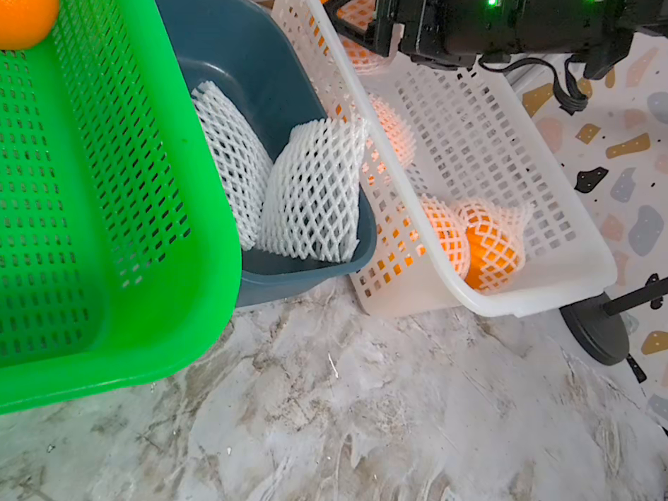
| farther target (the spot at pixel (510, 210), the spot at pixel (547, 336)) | the spot at pixel (547, 336) |
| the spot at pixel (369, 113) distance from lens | 0.34 m |
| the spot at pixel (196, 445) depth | 0.26 m |
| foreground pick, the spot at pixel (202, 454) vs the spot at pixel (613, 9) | the spot at pixel (202, 454) |
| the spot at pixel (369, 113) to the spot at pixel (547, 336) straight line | 0.36 m |
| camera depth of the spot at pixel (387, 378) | 0.38 m |
